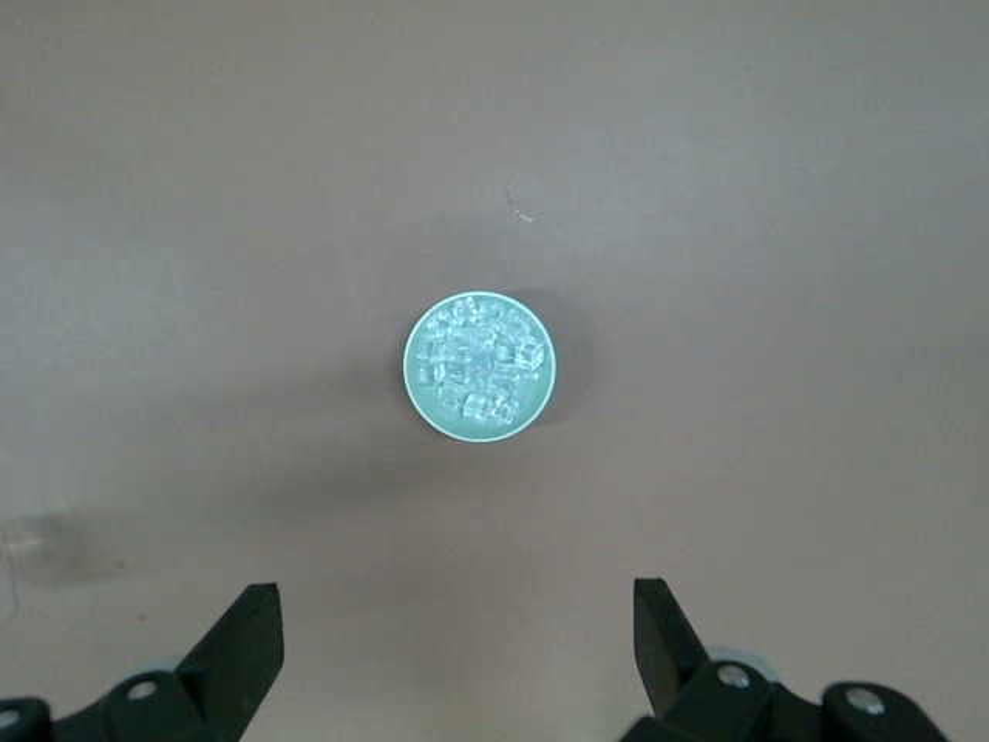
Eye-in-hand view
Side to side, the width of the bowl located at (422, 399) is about 0.137 m.
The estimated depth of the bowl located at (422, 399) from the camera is 0.548 m.
